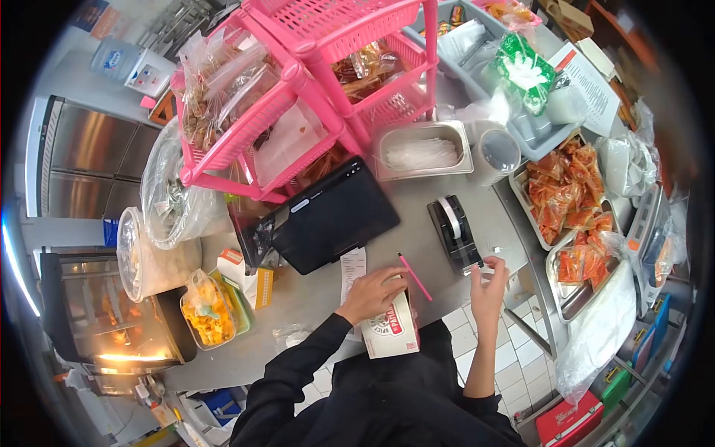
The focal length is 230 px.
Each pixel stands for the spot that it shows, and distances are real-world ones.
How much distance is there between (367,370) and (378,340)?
3.35 inches

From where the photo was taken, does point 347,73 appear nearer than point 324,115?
No

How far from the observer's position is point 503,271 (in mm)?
338

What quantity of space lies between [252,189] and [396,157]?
0.275m

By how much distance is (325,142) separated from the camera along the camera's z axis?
33.1cm

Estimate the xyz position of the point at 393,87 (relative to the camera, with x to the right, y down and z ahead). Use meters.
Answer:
(0.064, -0.231, 0.313)

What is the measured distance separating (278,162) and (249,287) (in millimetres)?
357

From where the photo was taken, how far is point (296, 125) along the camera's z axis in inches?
15.20

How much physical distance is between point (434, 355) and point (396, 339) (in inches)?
5.29

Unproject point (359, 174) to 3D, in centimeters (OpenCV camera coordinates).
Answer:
(1.1, -9.9, 39.7)

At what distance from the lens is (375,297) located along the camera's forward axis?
1.326 ft

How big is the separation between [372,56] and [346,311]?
19.02 inches

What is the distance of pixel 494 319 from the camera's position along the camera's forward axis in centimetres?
30.4

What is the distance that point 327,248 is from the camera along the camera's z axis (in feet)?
1.628

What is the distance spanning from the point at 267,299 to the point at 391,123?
0.508 m

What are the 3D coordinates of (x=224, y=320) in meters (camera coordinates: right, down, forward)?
(-0.393, 0.273, 0.579)

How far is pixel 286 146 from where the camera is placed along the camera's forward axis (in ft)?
1.299

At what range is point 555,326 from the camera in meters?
0.376

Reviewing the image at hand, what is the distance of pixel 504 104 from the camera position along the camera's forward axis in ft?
1.077
